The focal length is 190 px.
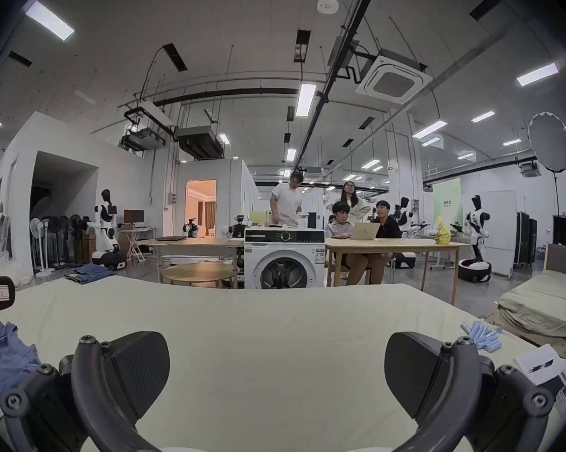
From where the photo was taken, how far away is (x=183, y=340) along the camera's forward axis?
401 mm

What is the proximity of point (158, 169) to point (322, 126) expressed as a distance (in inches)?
258.52

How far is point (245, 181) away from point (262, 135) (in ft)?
9.47

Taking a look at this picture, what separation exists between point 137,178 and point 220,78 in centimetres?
380.8

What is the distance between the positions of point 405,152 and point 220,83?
6.31 m

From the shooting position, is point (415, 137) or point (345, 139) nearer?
point (415, 137)

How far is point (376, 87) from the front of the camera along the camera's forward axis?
2.53m

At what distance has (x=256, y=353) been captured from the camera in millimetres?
388

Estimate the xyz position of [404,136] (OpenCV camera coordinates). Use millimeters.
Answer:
(4364, -3287, 5629)

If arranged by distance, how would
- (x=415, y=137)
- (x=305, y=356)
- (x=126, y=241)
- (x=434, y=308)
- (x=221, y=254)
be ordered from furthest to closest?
1. (x=415, y=137)
2. (x=126, y=241)
3. (x=221, y=254)
4. (x=434, y=308)
5. (x=305, y=356)

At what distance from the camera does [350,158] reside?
844.9 centimetres

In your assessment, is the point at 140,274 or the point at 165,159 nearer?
the point at 140,274

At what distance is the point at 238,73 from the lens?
12.380 ft

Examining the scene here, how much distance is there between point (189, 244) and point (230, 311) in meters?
0.95

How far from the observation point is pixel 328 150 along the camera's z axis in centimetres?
885.8

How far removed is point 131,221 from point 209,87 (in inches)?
173.16

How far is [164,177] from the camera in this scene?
5.32m

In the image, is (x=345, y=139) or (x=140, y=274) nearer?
(x=140, y=274)

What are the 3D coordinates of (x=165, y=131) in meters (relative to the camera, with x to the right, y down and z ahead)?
(-3.729, -3.124, 5.020)

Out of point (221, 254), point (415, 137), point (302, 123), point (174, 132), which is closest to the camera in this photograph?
point (221, 254)

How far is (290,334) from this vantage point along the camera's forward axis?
48.3 centimetres

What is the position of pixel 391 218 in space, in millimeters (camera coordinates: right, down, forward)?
(1454, -120, 2336)

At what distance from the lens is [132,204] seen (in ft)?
15.03
